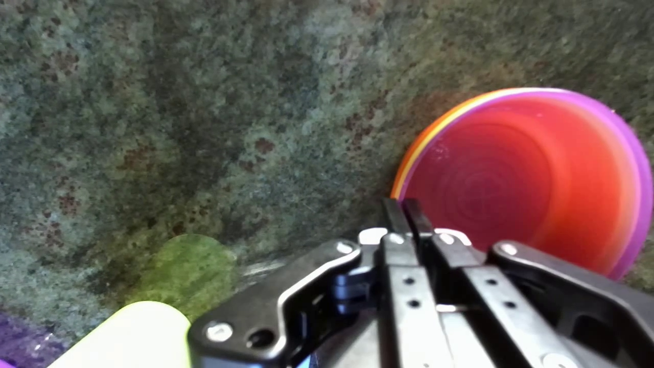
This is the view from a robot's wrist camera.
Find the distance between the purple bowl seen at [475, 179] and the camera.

207 mm

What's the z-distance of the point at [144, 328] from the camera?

211 mm

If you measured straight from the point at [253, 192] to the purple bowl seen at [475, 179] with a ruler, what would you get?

129 mm

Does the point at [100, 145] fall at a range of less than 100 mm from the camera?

no

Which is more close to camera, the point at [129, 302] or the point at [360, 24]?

the point at [360, 24]

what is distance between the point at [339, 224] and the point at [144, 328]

126 mm

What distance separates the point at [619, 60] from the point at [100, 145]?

302 mm

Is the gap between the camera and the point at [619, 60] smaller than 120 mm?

no

